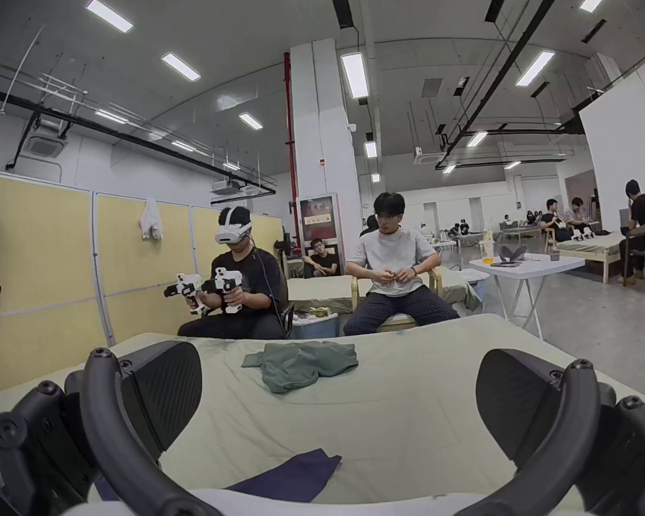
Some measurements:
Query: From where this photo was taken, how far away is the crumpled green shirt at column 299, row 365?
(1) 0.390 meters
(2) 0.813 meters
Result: 2
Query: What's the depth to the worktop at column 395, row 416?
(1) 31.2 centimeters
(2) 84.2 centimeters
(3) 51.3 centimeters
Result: 3
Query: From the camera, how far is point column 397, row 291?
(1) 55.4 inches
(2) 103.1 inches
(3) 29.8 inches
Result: 1
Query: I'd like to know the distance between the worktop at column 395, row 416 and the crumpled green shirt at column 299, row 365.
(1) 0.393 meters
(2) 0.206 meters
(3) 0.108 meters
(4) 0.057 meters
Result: 1
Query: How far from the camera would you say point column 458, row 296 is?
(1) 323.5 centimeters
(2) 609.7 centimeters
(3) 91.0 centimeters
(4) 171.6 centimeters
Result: 4
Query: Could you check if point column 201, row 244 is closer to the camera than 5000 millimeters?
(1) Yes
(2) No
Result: 1
